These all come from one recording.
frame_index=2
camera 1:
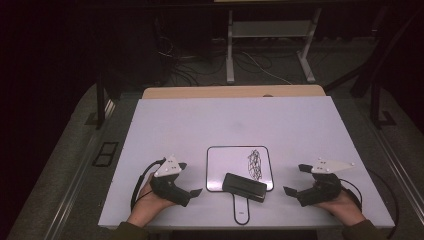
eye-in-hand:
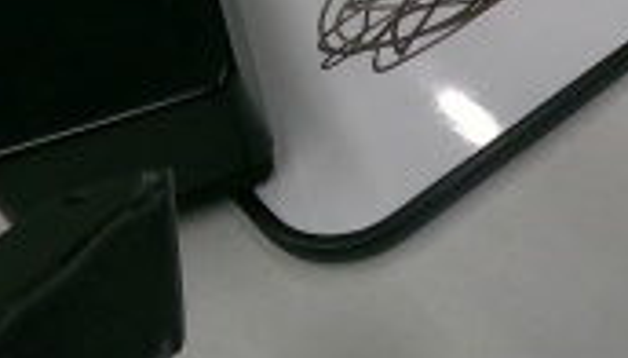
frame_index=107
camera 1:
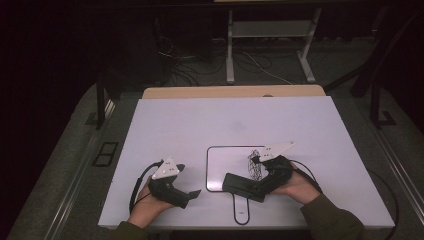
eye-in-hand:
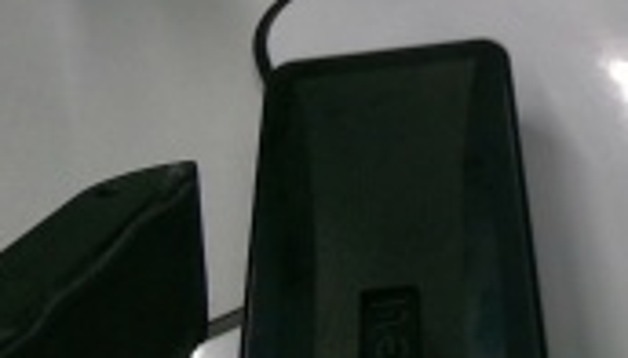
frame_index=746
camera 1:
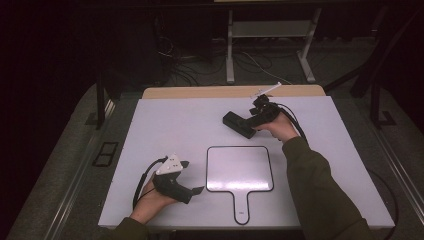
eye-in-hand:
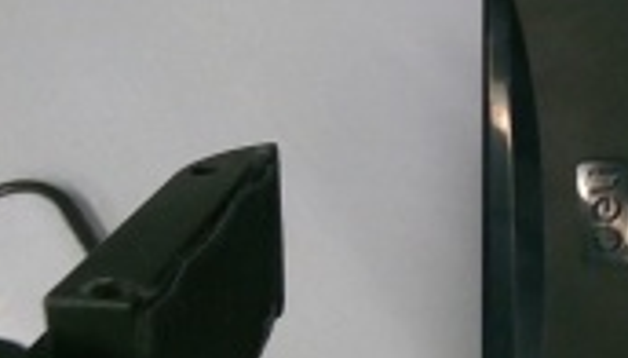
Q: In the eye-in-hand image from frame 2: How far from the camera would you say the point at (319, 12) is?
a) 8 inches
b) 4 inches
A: a
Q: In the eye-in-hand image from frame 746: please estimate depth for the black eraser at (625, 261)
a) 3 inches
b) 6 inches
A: b
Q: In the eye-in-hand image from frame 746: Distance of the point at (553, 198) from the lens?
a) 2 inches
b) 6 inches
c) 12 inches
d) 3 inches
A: b
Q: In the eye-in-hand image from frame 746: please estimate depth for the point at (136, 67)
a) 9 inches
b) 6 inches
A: a
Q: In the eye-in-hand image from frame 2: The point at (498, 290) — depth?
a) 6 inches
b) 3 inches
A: a
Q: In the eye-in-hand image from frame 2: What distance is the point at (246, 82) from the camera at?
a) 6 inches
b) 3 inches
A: a
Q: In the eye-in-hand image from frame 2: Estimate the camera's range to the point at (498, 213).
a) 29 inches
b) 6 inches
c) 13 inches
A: b
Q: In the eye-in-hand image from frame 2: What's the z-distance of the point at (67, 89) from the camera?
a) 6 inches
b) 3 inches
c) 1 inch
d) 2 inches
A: a
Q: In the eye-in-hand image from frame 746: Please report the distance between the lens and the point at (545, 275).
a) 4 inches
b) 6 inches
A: b
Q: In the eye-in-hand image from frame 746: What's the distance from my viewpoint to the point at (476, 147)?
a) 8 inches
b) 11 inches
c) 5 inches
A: a
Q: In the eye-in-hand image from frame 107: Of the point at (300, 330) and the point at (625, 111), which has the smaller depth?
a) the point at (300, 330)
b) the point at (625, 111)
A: a
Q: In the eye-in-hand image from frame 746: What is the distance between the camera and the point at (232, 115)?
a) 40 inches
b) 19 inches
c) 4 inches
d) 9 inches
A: d
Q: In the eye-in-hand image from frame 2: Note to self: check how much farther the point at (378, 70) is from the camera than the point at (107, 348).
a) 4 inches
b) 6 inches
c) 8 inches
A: a
